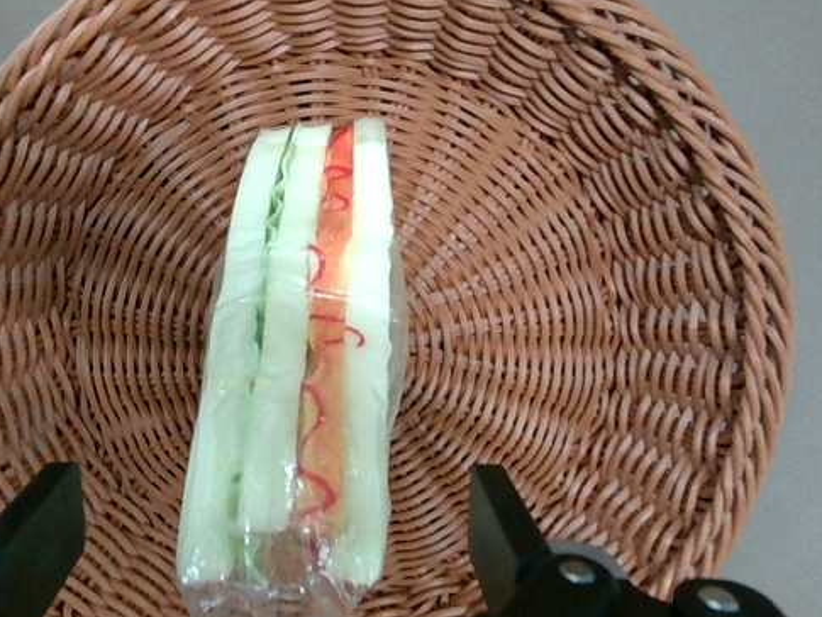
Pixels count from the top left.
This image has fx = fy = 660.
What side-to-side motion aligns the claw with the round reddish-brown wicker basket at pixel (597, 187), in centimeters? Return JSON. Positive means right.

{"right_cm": 11}

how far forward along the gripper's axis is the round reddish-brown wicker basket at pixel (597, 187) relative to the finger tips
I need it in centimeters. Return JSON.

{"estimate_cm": 10}

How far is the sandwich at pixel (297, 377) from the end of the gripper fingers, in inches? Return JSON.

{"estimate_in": 1}

